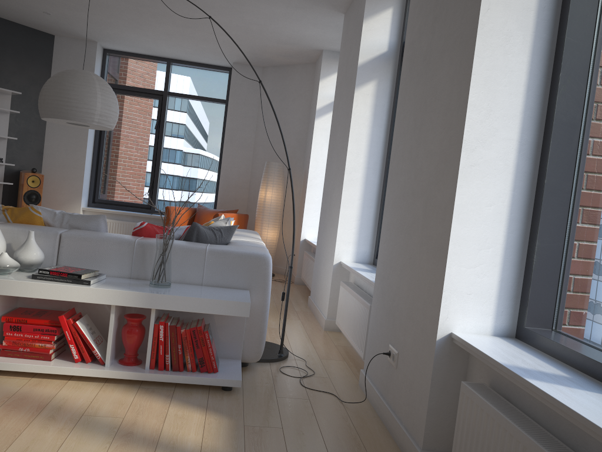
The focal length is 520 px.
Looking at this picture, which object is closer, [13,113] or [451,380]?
[451,380]

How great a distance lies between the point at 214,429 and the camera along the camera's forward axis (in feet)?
7.68

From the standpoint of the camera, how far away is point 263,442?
2272 mm

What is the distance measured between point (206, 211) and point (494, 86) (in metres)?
5.50

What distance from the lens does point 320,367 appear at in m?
3.41

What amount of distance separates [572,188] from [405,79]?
47.6 inches

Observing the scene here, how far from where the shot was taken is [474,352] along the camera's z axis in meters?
1.96

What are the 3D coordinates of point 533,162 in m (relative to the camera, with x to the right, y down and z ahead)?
(0.95, -0.26, 2.14)

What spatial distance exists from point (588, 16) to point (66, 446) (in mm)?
2668

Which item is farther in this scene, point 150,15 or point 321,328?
point 150,15

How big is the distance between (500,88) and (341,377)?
197 centimetres

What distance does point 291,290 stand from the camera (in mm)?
6218

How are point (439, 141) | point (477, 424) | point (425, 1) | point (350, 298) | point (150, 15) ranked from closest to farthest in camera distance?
point (477, 424)
point (439, 141)
point (425, 1)
point (350, 298)
point (150, 15)

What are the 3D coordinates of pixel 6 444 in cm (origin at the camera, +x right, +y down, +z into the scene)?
(-113, 84, 201)

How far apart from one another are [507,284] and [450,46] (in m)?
1.08

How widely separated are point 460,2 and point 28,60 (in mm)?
6771

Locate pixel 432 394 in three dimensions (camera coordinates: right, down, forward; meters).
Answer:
(0.54, 0.69, 2.15)

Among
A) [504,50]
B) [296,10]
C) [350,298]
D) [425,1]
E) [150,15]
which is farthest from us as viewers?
[150,15]

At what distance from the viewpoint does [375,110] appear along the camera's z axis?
4.38 metres

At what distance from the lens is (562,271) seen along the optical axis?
2114 millimetres

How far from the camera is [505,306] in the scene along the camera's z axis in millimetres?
2166

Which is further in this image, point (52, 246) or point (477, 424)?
point (52, 246)

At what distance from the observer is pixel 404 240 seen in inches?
105
